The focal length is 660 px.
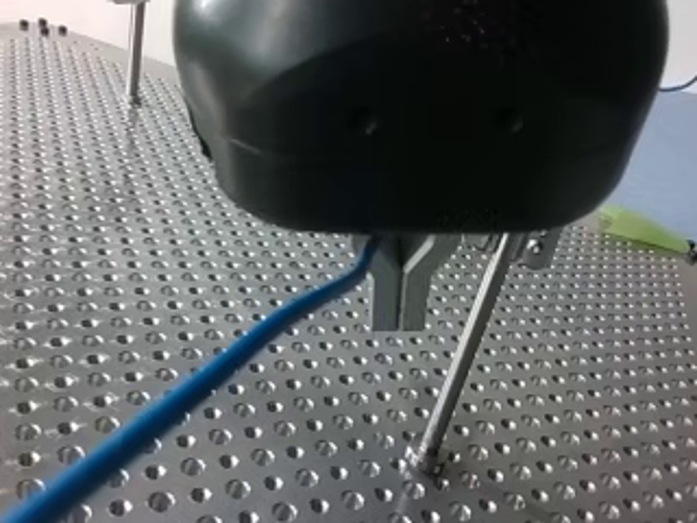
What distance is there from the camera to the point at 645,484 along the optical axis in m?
0.308

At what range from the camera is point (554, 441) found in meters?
0.322

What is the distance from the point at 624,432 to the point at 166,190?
1.092 feet

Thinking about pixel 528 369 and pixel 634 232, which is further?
pixel 634 232

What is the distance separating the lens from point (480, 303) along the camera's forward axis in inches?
9.86

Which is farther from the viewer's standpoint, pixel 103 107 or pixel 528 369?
pixel 103 107

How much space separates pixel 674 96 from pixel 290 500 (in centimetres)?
97.8

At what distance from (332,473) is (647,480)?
0.505ft

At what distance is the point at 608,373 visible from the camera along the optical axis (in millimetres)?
395

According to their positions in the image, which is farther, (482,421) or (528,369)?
(528,369)

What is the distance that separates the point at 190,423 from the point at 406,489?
9.4 centimetres

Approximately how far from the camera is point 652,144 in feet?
2.889

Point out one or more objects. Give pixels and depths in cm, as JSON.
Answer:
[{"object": "thin post", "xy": [460, 360], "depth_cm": 26.1}]

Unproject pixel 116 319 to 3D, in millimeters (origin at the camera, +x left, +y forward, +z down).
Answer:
(115, 327, 29)

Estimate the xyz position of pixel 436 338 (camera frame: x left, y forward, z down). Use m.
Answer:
(-0.051, 0.383, 0.045)

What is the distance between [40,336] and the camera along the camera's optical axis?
30.0cm

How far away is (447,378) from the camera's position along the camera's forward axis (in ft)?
0.878

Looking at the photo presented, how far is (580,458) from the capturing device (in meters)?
0.313
